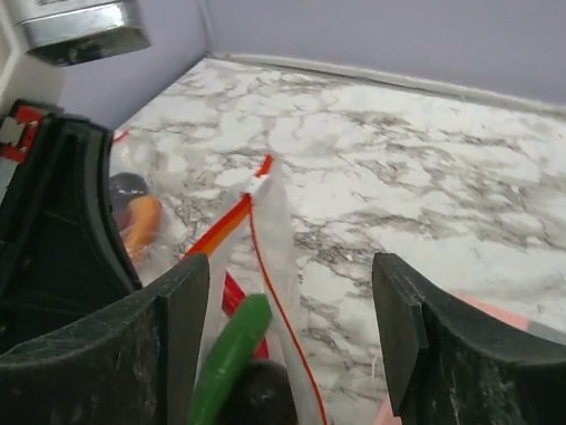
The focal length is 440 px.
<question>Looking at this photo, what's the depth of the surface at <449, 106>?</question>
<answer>593mm</answer>
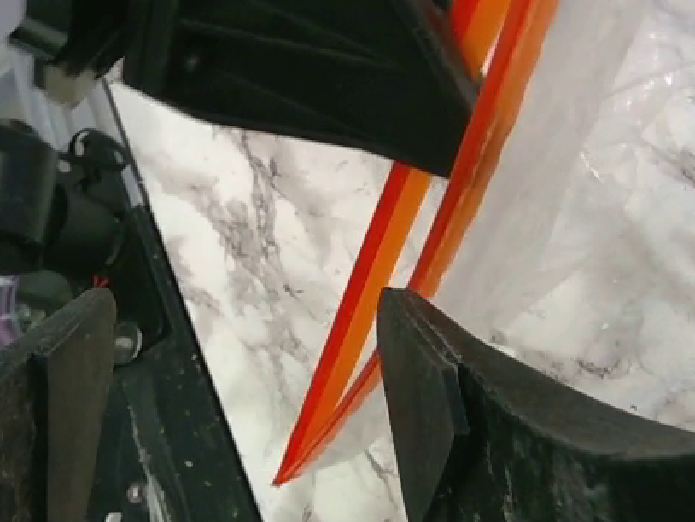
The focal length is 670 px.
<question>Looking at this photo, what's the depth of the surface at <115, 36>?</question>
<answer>132mm</answer>
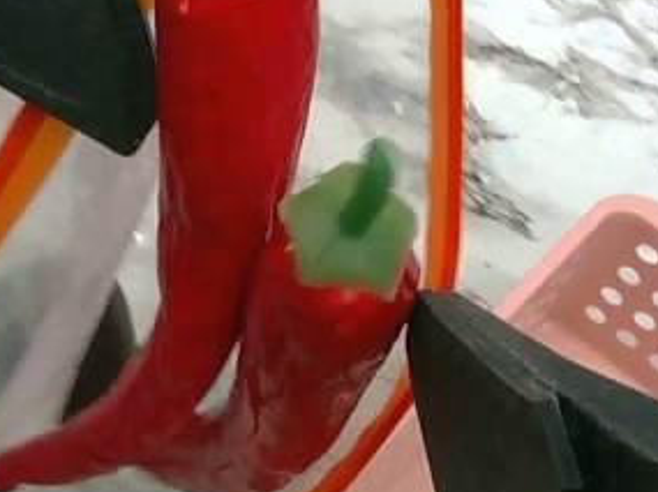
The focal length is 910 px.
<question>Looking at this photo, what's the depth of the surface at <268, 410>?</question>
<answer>152mm</answer>
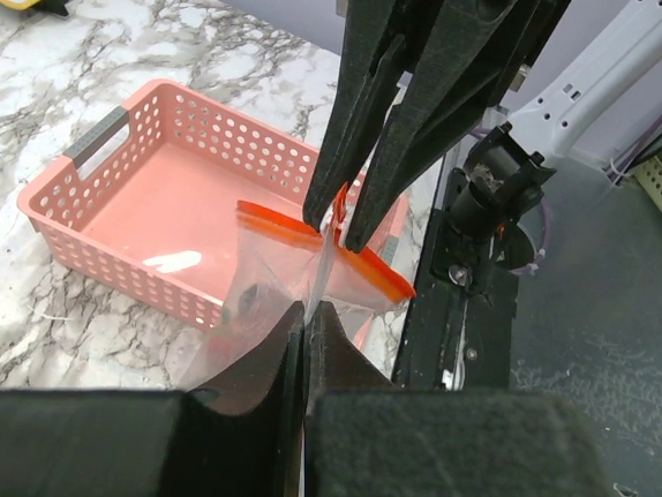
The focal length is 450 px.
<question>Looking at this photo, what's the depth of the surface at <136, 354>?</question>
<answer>386mm</answer>
